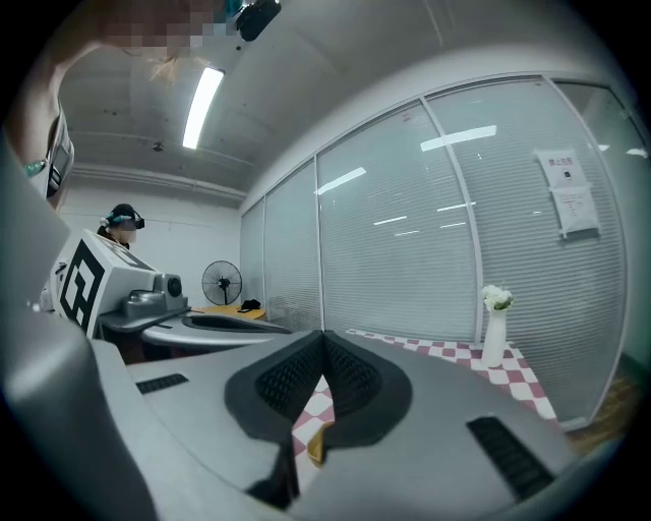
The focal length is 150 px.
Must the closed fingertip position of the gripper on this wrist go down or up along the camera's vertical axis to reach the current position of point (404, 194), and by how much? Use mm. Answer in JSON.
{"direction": "up", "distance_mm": 439}

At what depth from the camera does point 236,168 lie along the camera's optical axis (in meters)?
2.684

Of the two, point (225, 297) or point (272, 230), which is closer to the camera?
point (272, 230)

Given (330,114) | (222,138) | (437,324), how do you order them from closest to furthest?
(437,324), (330,114), (222,138)

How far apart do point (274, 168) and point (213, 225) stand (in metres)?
1.656

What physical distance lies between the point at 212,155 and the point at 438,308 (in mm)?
3796

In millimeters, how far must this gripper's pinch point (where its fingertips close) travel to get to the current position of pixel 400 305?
909

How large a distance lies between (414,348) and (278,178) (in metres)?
2.274

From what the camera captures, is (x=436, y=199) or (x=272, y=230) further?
(x=272, y=230)

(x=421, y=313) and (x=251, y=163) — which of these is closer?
(x=421, y=313)

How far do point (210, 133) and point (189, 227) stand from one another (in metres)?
1.772

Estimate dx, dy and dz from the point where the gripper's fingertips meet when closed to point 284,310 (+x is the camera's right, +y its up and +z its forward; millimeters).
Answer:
(-468, -568, 1542)

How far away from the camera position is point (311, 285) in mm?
1367

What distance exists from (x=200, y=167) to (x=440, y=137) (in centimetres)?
387.7

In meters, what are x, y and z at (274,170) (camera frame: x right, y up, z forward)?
(-0.771, 1.267, 2.034)

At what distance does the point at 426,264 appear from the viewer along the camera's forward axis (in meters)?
0.771

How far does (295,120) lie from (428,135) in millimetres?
1930

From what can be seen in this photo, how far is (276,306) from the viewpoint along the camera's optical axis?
1774 millimetres

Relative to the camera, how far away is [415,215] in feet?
2.698

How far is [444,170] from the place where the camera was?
0.696m

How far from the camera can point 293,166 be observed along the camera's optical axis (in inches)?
66.59

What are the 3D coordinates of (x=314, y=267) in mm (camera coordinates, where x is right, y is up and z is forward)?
(-102, -98, 1352)

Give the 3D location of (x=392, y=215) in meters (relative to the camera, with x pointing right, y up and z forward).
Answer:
(0.422, 0.262, 0.921)

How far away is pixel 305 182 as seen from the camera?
1524 mm

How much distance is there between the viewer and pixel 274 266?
1.832 m

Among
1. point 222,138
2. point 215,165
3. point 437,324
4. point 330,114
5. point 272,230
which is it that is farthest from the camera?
point 215,165

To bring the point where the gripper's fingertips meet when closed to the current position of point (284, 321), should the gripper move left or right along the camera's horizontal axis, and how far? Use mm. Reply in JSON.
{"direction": "left", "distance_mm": 474}
